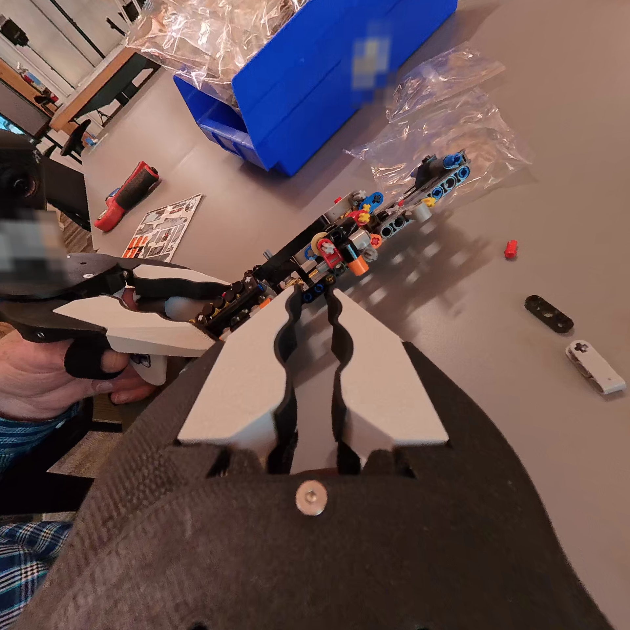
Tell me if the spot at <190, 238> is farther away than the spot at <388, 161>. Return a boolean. true
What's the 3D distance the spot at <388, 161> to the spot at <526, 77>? 118 mm
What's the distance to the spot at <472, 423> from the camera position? 67 mm
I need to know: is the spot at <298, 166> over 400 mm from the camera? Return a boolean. false
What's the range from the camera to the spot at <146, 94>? 1051 mm
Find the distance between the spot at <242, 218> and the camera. 316 mm
